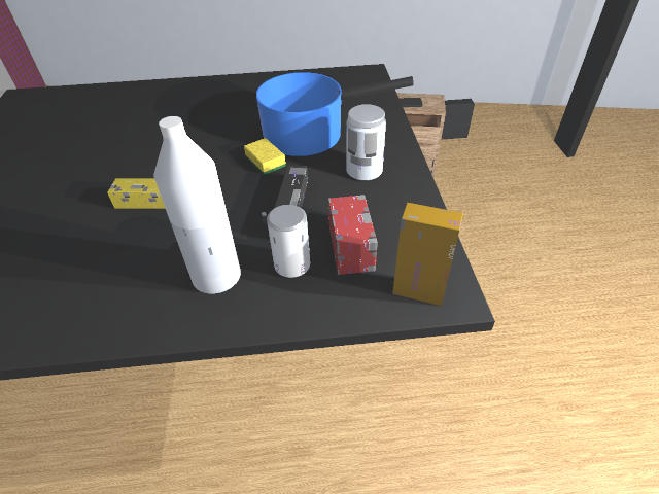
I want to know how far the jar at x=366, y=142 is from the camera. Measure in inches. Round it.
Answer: 37
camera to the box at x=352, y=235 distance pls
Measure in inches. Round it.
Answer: 31
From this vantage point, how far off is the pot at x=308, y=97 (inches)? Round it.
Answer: 47
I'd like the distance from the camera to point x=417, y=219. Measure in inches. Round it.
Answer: 26
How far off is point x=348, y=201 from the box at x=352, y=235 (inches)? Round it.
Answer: 4
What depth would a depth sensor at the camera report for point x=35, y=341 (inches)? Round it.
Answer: 29
